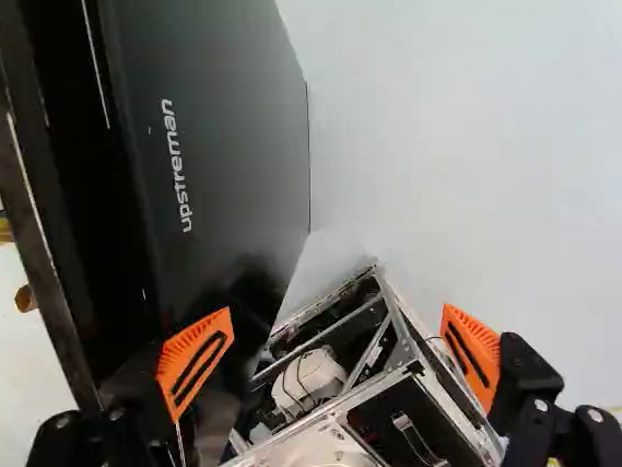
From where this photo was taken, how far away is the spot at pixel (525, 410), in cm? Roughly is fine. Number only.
9
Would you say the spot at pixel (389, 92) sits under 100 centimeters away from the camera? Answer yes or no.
Yes
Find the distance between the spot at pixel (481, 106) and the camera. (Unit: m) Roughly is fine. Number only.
0.78
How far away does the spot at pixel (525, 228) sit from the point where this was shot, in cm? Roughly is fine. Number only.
84
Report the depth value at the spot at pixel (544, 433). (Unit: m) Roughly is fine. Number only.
0.08
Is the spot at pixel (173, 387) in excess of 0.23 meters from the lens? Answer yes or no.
No
